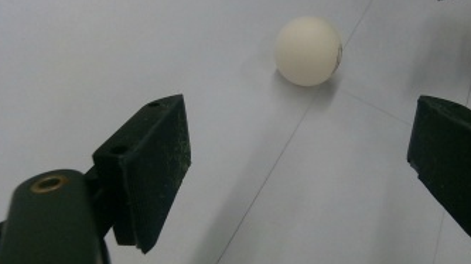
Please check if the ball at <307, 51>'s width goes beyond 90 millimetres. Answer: no
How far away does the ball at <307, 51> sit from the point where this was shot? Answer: About 6.5 inches.
